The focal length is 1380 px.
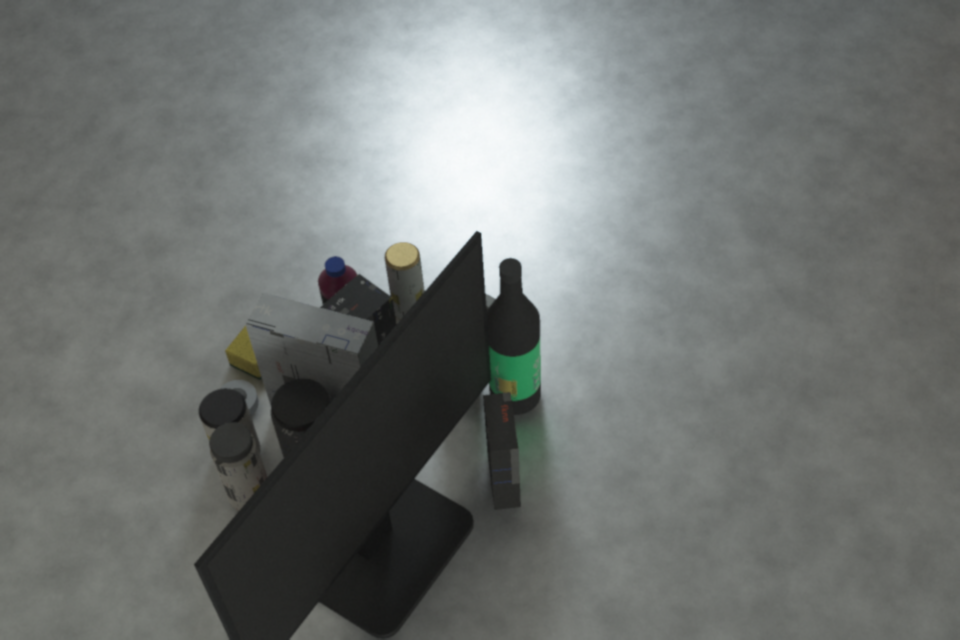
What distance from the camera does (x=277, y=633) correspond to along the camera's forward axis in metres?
1.679

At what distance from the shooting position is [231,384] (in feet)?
6.670

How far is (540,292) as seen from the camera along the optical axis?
2132 millimetres

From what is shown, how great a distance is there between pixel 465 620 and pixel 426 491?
197mm

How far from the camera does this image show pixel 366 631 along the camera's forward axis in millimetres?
1811

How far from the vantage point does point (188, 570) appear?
6.167ft

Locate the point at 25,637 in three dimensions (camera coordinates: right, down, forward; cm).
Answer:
(-60.4, 42.2, 183.2)

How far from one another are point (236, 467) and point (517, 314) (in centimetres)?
42.4

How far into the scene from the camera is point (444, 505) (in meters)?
1.910

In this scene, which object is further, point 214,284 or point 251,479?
point 214,284

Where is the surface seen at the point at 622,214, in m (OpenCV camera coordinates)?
(0.229, -0.170, 2.217)

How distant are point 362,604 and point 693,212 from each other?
0.836m

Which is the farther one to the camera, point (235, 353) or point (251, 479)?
point (235, 353)

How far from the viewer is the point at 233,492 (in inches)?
74.02

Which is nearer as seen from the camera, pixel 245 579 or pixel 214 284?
pixel 245 579

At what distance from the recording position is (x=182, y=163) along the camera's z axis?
232.3 cm

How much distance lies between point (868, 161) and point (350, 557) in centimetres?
109.6
